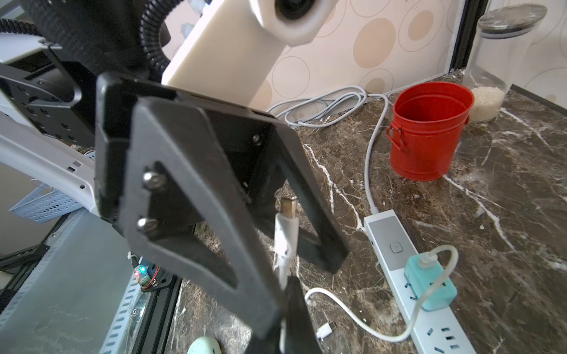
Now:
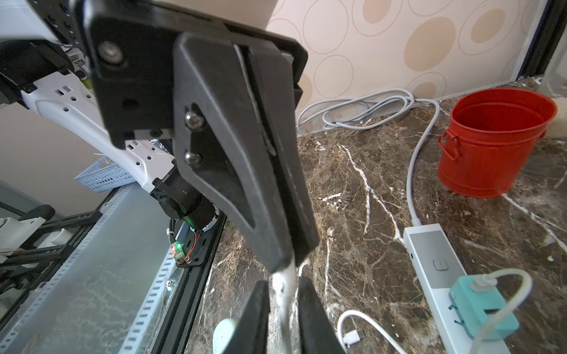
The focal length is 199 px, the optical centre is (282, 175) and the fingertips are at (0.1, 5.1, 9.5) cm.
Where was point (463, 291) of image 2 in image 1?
[413, 270]
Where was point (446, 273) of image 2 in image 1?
[401, 254]
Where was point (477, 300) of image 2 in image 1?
[424, 276]
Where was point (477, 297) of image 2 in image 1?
[424, 273]
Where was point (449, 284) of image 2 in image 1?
[403, 265]
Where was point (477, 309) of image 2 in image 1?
[424, 283]
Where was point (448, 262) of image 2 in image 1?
[402, 244]
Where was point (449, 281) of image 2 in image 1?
[404, 262]
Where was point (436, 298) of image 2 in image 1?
[393, 279]
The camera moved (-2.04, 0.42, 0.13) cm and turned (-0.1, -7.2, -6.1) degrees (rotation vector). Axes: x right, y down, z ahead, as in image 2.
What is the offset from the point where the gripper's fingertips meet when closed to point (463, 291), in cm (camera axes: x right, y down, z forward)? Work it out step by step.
In image 1: (413, 270)
Lens distortion: small
Corrected for the turn = (413, 270) rotated by (0.1, 7.2, 6.1) degrees = (440, 295)
Shift in x = 440 - 463 = -23 px
Pixels from centre = 440 - 282 = 158 px
Depth = (focal length · move right - pixels from centre · move ahead) / shift = (199 · (-2.04) - 158 · 0.13) / (-23) = (-405.96 - 20.54) / (-23) = -426.5 / (-23) = 18.5 cm
Right of the camera ≈ 16.9 cm
Down from the camera ≈ 10.1 cm
Offset = (right, down, depth) - fingertips = (16.9, 10.1, 18.5) - (0.1, 5.1, 9.5) = (16.8, 5.0, 9.0) cm
If I closed now, would that point be between the fingertips? no
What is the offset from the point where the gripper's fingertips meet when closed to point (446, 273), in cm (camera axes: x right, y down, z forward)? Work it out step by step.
In image 1: (401, 254)
Lens distortion: small
Corrected for the turn = (401, 254) rotated by (0.1, 7.2, 6.1) degrees = (427, 275)
Shift in x = 427 - 446 = -19 px
Pixels from centre = 427 - 282 = 145 px
Depth = (focal length · move right - pixels from centre · move ahead) / shift = (199 · (-2.04) - 145 · 0.13) / (-19) = (-405.96 - 18.85) / (-19) = -424.81 / (-19) = 22.4 cm
Right of the camera ≈ 18.6 cm
Down from the camera ≈ 10.3 cm
Offset = (right, down, depth) - fingertips = (18.6, 10.3, 22.4) - (0.1, 5.1, 9.5) = (18.5, 5.2, 12.9) cm
If I closed now, would that point be between the fingertips? no
